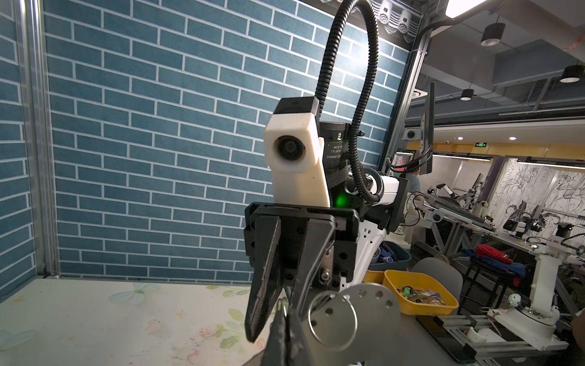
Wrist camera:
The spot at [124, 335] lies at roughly 46.5 centimetres from the camera.
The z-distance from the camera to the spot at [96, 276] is 66.5 centimetres.
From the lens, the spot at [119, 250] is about 65.9 centimetres away.
